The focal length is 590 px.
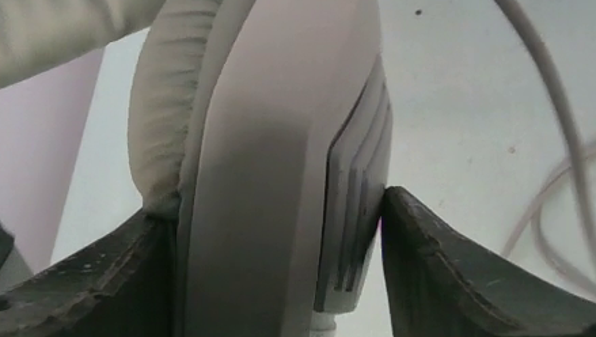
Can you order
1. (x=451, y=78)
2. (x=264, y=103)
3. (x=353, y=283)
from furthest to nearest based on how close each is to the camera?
(x=451, y=78)
(x=353, y=283)
(x=264, y=103)

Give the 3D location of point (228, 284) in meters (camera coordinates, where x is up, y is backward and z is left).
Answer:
(-0.023, -0.118, 0.014)

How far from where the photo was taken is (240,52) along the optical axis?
0.115 m

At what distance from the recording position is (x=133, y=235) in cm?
11.0

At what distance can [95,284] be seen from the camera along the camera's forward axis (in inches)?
3.42

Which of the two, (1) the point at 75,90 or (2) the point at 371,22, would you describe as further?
(1) the point at 75,90

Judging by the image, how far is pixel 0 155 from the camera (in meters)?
0.707

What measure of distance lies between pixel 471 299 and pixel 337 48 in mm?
60

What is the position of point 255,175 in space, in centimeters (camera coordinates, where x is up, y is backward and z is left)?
(-0.1, -11.4, 0.8)

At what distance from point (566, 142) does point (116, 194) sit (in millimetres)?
455

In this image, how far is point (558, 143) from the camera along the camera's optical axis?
353 millimetres

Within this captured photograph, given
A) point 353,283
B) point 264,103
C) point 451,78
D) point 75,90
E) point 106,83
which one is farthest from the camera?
point 75,90

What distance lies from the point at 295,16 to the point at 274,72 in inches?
0.57

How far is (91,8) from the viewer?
0.144 metres

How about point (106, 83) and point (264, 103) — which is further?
point (106, 83)

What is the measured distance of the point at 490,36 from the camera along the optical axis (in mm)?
398

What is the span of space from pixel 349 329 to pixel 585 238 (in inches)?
6.48

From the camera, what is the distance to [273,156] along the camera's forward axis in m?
0.114

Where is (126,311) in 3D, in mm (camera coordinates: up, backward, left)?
(-22, -93, 27)

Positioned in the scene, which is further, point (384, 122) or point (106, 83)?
point (106, 83)

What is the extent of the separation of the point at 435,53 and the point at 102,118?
1.406 feet

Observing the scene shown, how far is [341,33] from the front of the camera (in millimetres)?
121

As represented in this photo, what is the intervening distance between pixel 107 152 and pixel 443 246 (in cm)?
61.1
